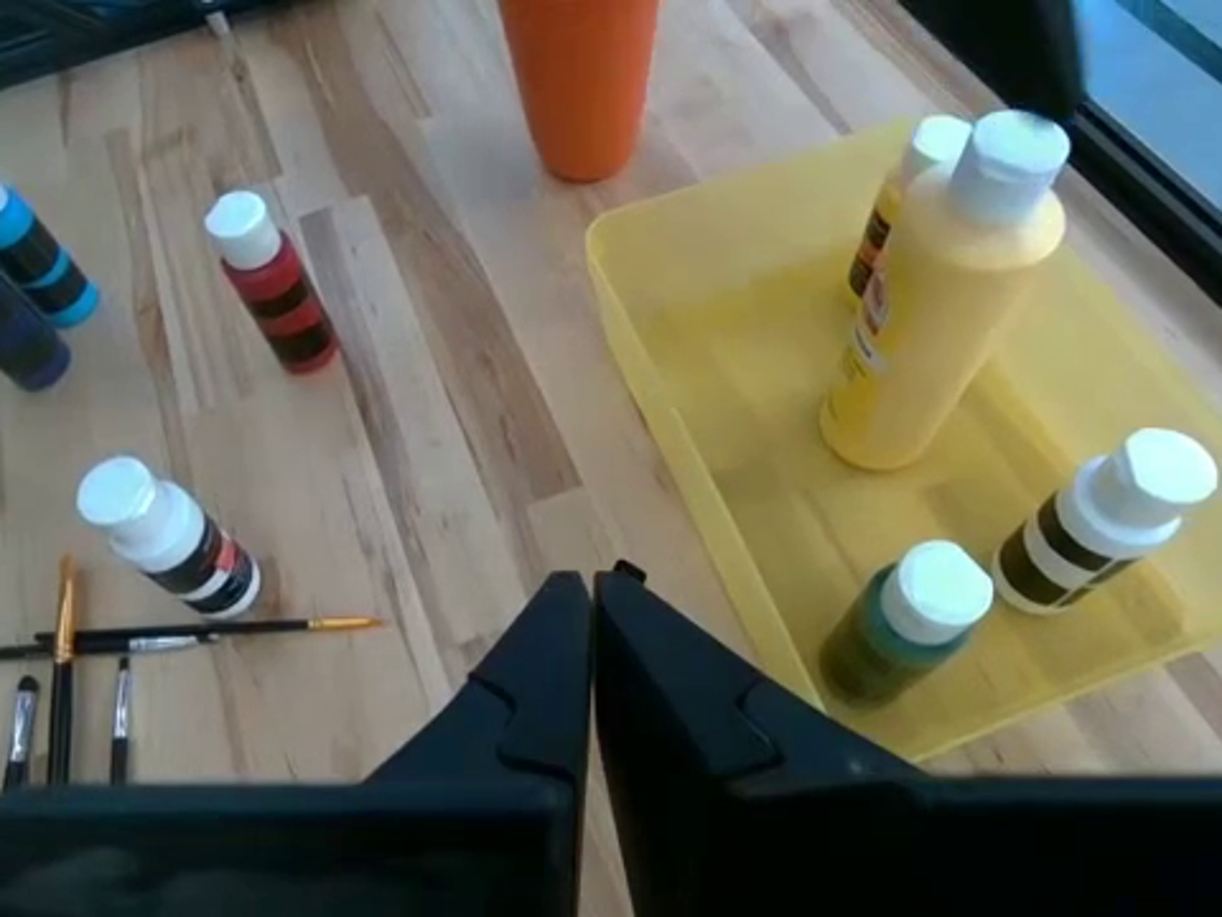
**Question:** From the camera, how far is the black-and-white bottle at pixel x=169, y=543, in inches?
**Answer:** Somewhere near 12.2 inches.

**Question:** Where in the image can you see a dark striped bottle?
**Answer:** x=1101, y=536

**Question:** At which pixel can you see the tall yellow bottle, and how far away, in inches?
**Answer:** x=938, y=296, 10.7 inches

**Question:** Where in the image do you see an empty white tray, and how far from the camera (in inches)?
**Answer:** No empty white tray in view, so I can't say.

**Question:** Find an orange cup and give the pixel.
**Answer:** x=579, y=80

